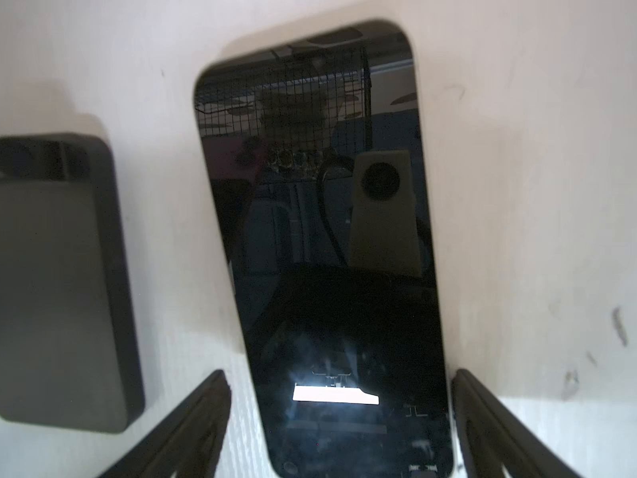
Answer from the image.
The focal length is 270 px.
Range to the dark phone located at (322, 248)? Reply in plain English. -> It's about 9.0 centimetres away.
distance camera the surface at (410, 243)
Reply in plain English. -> Approximately 8.4 centimetres.
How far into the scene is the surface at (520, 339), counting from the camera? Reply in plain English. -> Close to 8.8 centimetres.
